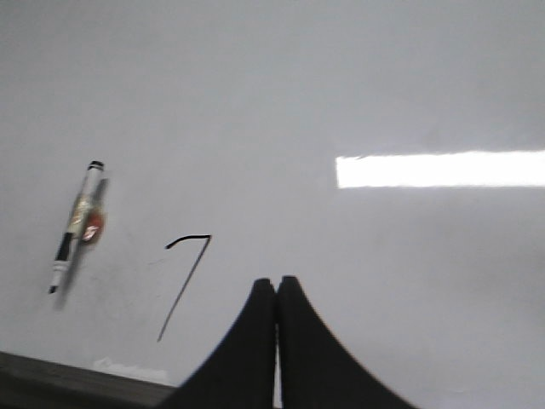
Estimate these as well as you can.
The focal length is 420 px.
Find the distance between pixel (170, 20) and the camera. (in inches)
21

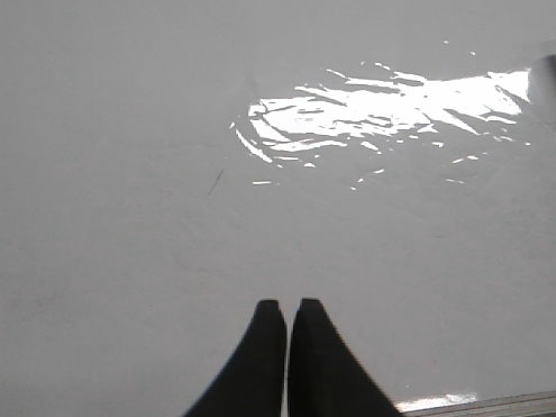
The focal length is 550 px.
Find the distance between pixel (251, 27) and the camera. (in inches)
13

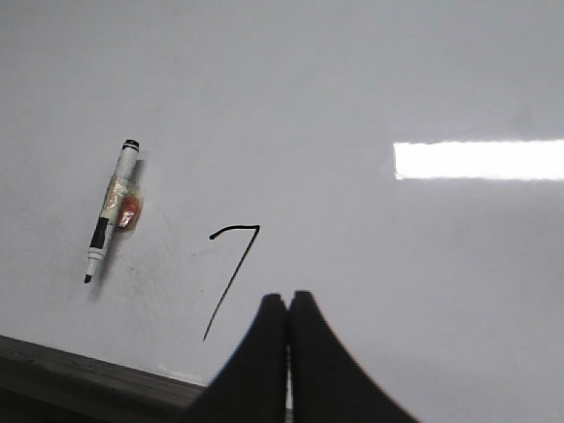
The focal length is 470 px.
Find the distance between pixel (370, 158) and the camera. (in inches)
15

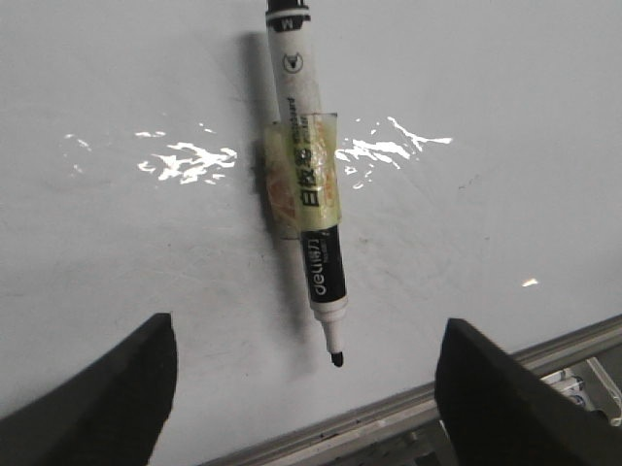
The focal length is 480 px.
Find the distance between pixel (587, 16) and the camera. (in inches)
10

